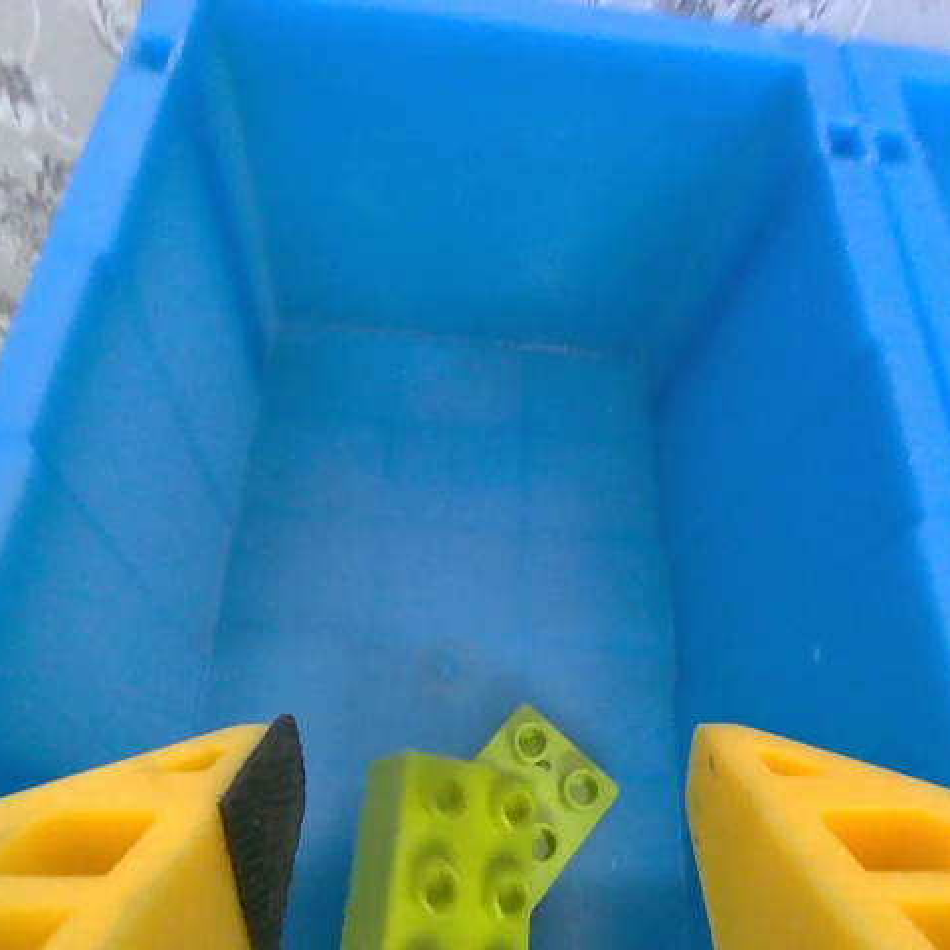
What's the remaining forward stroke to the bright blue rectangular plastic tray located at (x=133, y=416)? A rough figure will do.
0.06 m
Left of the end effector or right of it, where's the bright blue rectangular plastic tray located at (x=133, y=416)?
left
